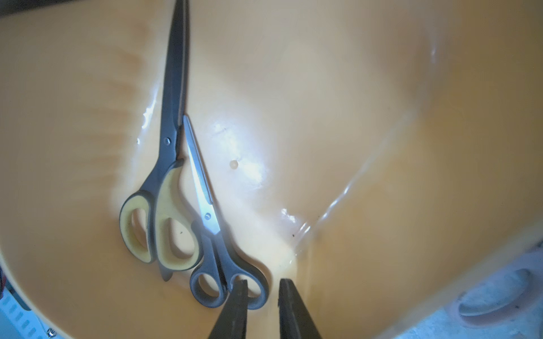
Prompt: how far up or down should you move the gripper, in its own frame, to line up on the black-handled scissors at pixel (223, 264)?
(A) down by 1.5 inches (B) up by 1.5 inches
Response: A

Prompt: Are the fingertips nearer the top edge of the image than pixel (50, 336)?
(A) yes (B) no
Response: A

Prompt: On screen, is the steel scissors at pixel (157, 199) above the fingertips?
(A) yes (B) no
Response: A

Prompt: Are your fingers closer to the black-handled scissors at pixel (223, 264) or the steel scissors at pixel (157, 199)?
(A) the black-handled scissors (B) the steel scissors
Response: A

